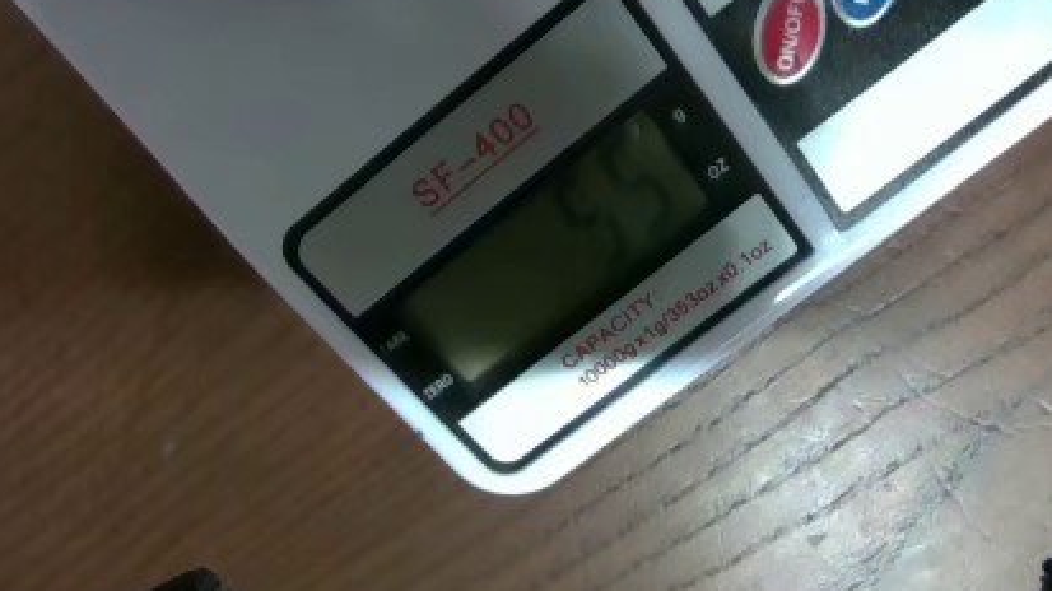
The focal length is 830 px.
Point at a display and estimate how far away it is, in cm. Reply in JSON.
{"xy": [599, 220], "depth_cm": 13.5}
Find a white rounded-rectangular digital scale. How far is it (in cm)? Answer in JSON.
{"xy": [554, 133], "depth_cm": 13.0}
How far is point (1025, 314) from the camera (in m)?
0.160
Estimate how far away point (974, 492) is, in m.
0.169
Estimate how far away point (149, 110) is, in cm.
12.5
